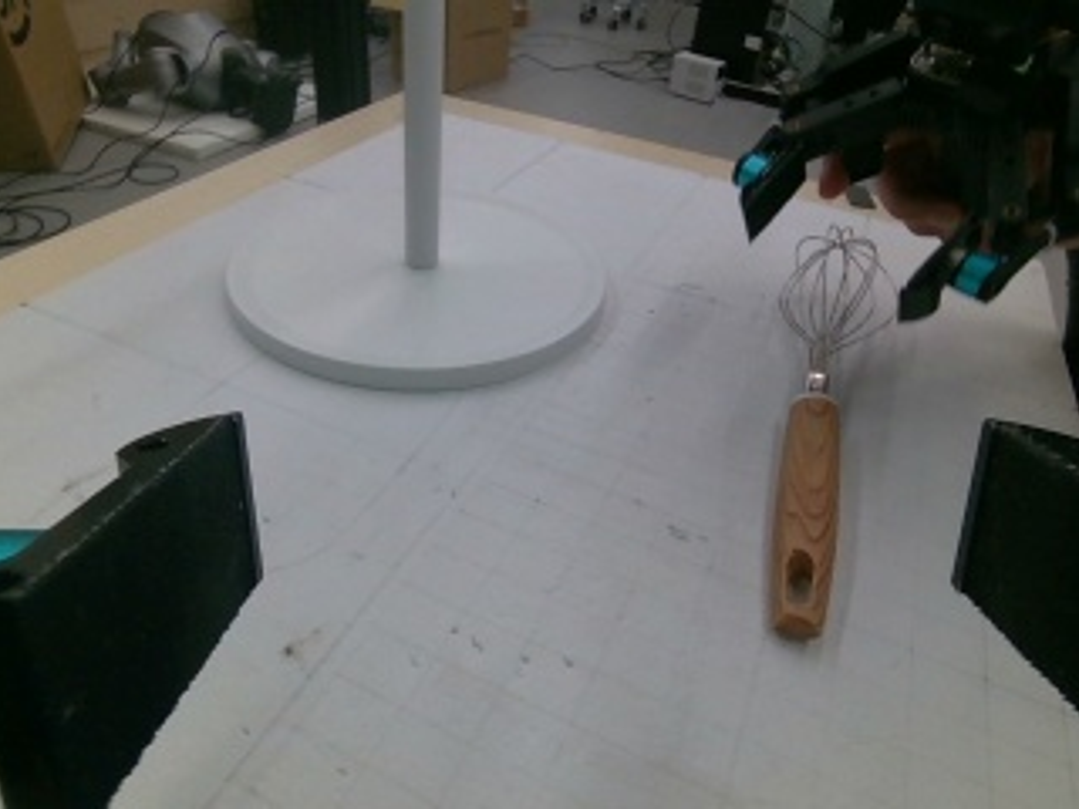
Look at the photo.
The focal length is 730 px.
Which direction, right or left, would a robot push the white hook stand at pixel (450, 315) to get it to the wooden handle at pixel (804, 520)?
right
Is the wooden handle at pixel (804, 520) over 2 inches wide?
Nope
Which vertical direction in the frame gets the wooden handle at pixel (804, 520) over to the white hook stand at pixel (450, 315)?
up
